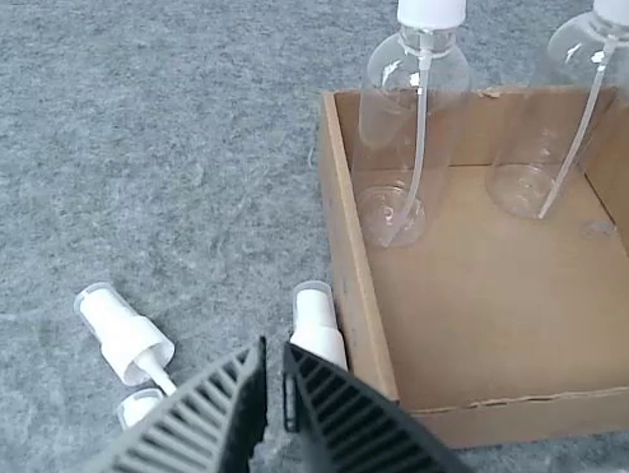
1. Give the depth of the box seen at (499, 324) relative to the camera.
about 10.8 inches
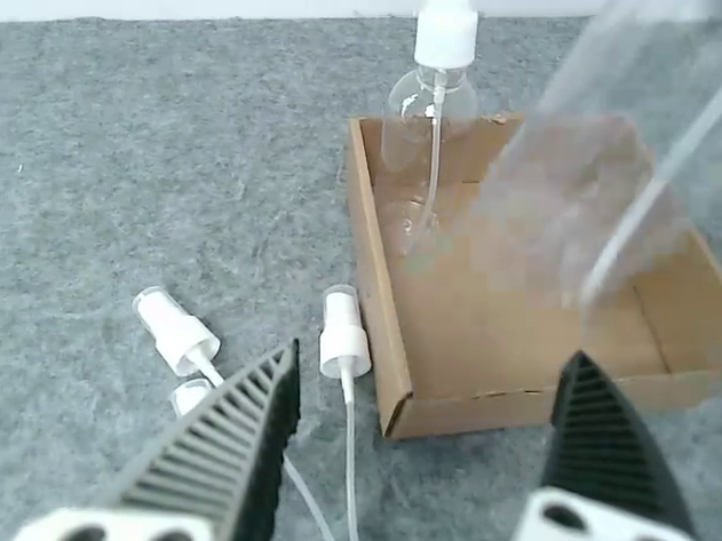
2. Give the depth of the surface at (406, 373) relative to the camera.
about 7.8 inches
